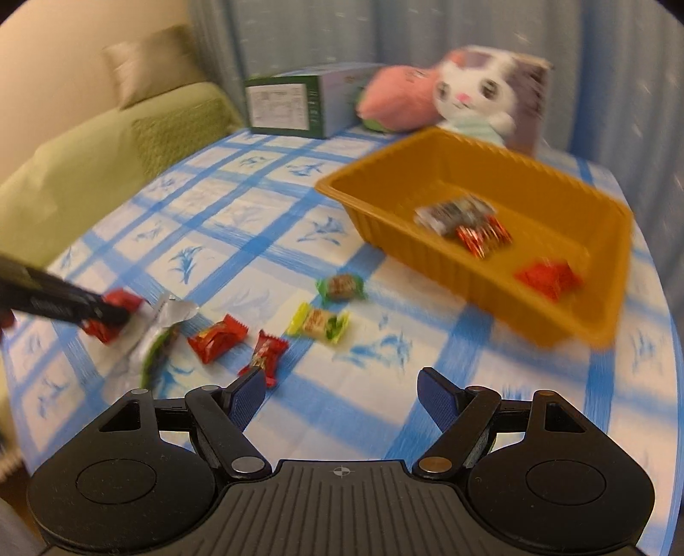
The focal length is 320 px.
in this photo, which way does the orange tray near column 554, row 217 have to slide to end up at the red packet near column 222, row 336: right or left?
Left.
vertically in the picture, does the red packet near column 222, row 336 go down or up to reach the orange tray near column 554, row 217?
Up.
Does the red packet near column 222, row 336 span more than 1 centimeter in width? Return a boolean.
True
